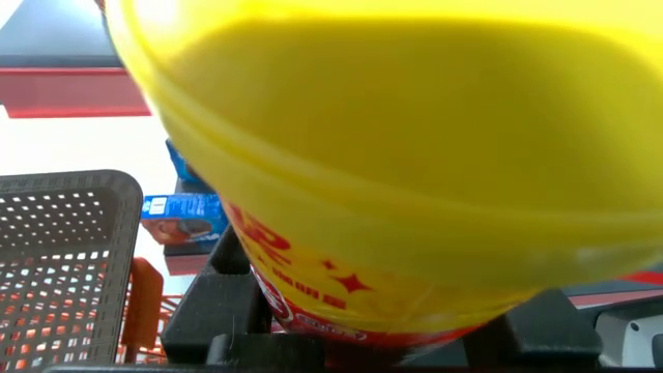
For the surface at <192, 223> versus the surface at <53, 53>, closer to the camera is the surface at <53, 53>.
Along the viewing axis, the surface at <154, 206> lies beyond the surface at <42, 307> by 22.0 cm.
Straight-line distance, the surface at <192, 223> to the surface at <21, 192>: 26.0 cm.
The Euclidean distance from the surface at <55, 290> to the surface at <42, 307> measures 1.4 cm.
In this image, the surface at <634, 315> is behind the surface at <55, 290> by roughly 4.8 cm.
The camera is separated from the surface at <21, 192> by 24.9 cm.
